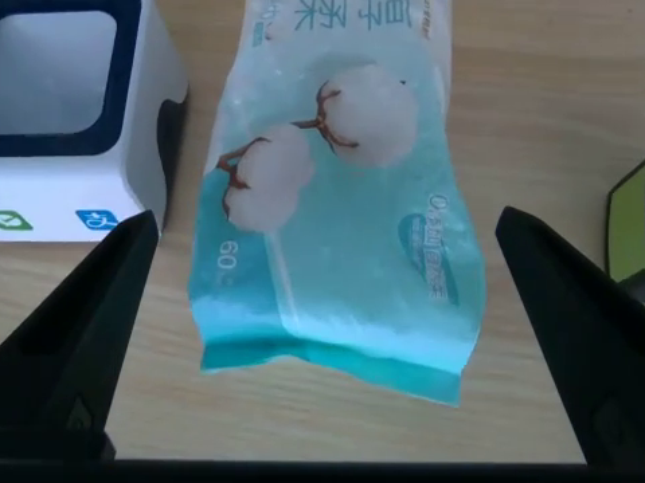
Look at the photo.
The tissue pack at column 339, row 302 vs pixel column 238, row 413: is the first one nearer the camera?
Yes
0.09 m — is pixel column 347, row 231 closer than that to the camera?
No
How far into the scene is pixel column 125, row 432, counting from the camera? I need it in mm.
Approximately 193 mm.
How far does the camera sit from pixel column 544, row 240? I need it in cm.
10.8 cm.
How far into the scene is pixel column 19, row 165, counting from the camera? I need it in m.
About 0.180 m from the camera.
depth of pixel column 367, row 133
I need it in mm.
The camera is 174 mm from pixel column 367, row 133.
